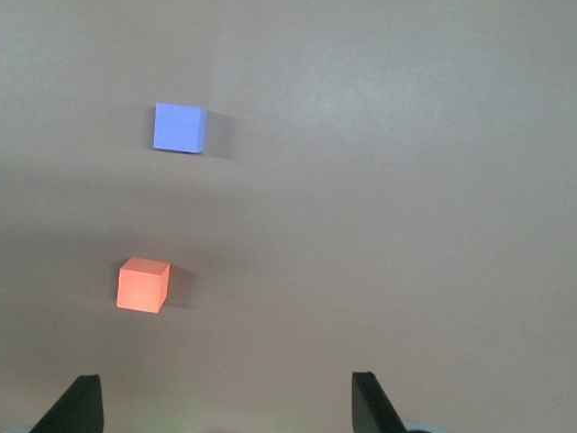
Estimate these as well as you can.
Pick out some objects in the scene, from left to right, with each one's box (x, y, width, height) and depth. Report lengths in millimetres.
1. orange cube: [116, 257, 54, 56]; 621 mm
2. blue cube: [154, 103, 53, 50]; 564 mm

